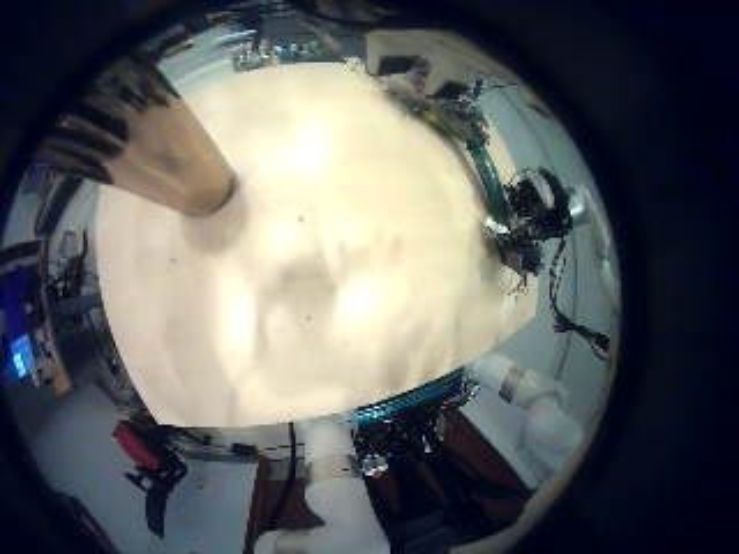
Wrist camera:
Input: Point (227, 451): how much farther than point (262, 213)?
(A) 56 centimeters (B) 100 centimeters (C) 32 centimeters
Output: (B)
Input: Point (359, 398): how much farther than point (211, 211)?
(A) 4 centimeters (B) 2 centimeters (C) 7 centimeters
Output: (C)
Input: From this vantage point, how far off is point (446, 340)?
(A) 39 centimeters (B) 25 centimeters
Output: (B)
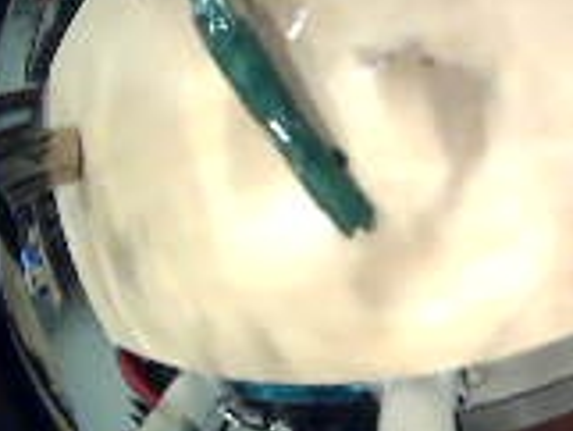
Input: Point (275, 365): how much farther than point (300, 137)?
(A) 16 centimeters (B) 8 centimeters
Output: (A)
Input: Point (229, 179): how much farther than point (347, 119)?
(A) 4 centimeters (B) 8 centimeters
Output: (B)
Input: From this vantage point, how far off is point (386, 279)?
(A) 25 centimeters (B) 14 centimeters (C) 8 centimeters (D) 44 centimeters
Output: (A)
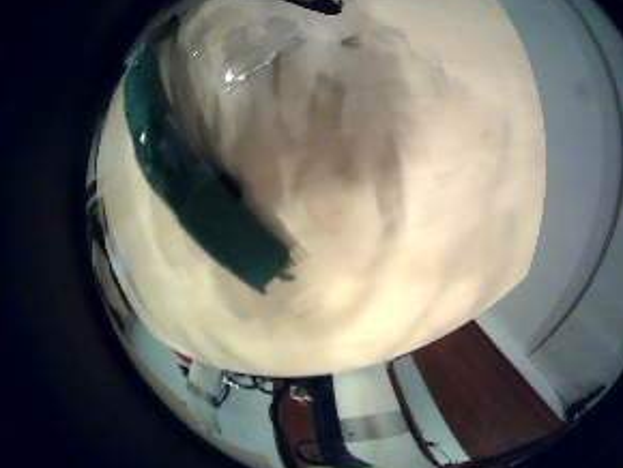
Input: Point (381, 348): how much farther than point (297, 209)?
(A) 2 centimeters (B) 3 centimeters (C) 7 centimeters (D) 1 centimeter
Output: (C)
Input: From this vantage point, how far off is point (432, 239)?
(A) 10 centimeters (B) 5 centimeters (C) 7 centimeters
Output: (A)
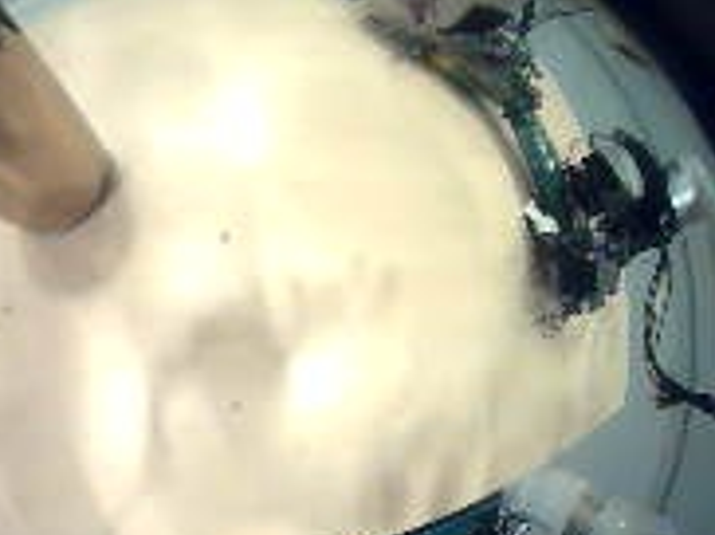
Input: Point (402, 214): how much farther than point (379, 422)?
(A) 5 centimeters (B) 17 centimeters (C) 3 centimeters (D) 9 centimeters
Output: (A)
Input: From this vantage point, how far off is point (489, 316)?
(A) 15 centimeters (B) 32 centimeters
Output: (B)
